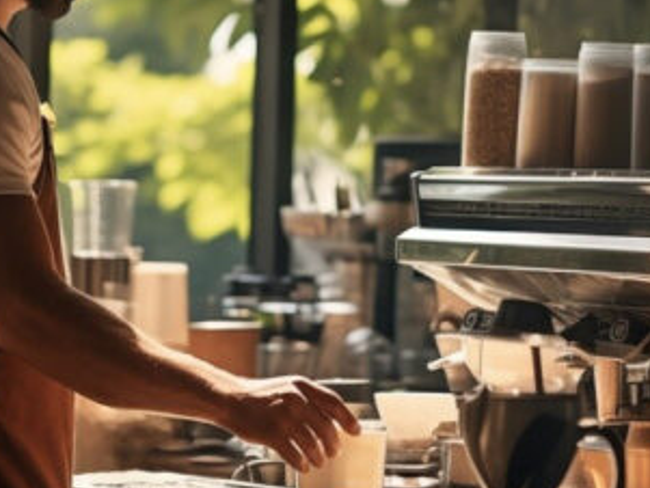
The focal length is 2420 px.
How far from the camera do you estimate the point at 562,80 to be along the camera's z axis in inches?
118

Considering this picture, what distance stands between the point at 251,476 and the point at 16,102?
0.97 m

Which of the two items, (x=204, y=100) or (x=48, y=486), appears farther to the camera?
(x=204, y=100)

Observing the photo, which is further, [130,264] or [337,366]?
[337,366]

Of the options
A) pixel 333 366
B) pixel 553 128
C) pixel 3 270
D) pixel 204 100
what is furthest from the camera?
pixel 204 100

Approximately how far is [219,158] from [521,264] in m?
3.46

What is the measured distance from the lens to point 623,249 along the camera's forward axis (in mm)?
2740

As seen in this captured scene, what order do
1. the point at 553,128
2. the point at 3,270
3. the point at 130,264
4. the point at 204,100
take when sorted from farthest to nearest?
1. the point at 204,100
2. the point at 130,264
3. the point at 553,128
4. the point at 3,270

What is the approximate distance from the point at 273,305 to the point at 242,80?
3.53 feet

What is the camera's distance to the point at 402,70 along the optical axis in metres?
6.15

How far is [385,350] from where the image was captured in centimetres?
561

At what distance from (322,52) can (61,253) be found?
10.4 ft

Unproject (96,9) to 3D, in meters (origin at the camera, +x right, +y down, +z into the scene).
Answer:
(-0.56, -0.57, 5.93)

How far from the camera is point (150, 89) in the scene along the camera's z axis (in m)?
6.33

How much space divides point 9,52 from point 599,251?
2.32ft

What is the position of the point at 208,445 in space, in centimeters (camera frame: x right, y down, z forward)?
(-19, 33, 393)

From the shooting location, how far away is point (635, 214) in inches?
109

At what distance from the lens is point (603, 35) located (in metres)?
6.40

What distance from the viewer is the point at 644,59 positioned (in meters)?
2.93

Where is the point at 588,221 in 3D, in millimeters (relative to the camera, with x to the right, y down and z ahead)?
(309, -27, 2839)

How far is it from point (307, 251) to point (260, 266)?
4.9 inches

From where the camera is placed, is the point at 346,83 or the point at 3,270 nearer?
the point at 3,270

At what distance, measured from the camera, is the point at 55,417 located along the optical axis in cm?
275
